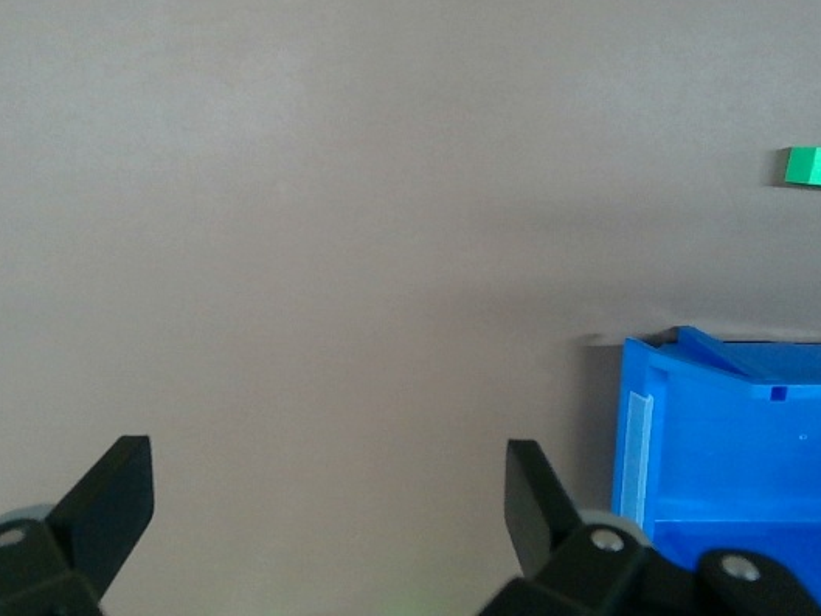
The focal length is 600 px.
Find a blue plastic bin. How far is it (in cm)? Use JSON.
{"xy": [737, 456], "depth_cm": 64.1}
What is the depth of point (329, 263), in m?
0.621
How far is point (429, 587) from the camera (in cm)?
67.9
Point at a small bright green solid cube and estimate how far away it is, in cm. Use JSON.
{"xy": [820, 166], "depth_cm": 56.5}
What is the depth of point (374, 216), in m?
0.611
